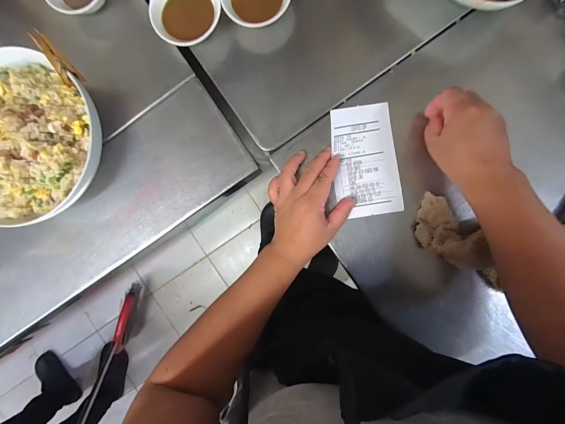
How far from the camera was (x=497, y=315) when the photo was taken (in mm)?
323

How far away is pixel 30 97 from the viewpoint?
31.0 centimetres

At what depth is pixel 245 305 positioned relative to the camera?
0.943ft

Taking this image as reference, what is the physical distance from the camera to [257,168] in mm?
352

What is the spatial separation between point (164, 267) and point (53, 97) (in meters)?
0.981

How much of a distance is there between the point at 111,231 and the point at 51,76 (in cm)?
19.6

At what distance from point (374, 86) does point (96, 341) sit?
4.915ft

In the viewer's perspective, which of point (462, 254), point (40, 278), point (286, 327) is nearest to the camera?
point (462, 254)

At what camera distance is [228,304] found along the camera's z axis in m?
0.299

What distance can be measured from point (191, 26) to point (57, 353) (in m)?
1.584

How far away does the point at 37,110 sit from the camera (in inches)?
12.04

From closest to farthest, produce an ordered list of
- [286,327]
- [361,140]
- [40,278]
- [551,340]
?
1. [551,340]
2. [361,140]
3. [286,327]
4. [40,278]

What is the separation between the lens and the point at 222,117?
0.353 meters

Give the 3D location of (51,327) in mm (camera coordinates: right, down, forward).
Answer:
(-997, 501, 1183)

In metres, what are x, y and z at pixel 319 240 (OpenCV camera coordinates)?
(0.042, 0.032, 0.313)

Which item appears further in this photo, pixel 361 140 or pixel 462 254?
pixel 361 140

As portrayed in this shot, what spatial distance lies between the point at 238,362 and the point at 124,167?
0.279 m

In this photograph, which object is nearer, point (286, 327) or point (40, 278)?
point (286, 327)

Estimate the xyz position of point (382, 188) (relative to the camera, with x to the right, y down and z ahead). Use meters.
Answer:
(0.122, -0.029, 0.334)

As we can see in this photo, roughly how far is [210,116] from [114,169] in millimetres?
142

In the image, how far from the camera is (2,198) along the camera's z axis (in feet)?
1.036

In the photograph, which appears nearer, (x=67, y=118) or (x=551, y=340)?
(x=551, y=340)

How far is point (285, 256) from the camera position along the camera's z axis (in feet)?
1.016
